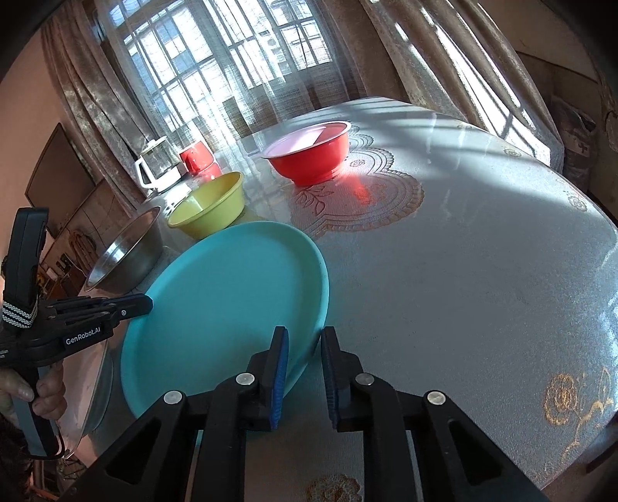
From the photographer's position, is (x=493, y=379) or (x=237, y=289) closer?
(x=493, y=379)

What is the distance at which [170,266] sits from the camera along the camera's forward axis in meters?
0.227

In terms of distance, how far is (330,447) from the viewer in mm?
90

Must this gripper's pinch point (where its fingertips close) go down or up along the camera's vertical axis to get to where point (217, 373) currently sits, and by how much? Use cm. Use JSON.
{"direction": "down", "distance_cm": 3.2}

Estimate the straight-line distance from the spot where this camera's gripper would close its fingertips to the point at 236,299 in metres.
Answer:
0.074

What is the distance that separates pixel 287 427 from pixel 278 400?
0.150ft

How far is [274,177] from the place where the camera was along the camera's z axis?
34.4 cm

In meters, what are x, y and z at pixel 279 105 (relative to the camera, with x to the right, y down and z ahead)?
(-0.108, -0.747, 0.891)

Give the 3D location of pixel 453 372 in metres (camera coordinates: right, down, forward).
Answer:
(0.075, 0.051, 0.093)

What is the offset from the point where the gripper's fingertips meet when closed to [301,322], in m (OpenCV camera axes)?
(-0.002, -0.004, 0.014)

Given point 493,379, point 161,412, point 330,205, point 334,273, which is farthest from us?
point 330,205

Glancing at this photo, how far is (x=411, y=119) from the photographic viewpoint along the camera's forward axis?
0.364m

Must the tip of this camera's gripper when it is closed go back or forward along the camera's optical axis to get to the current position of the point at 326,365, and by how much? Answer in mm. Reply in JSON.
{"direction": "back", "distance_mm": 40}

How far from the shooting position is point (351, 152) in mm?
313

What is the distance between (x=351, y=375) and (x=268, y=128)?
0.865 m

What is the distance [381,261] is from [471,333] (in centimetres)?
7.9

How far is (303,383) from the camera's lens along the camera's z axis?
0.120 m

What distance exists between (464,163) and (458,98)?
2.369 ft

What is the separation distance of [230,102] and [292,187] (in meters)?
1.000

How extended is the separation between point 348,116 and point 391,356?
578 millimetres

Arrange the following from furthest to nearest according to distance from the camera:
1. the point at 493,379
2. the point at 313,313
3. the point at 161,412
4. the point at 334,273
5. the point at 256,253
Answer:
the point at 256,253, the point at 334,273, the point at 313,313, the point at 493,379, the point at 161,412

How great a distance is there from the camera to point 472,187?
0.578ft

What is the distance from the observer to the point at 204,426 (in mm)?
61

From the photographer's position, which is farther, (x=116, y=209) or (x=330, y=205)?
(x=116, y=209)

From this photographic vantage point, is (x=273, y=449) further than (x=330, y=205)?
No

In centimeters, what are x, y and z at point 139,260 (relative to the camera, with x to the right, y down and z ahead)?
(-21.3, -1.3, 25.5)

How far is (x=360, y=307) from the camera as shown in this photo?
141 mm
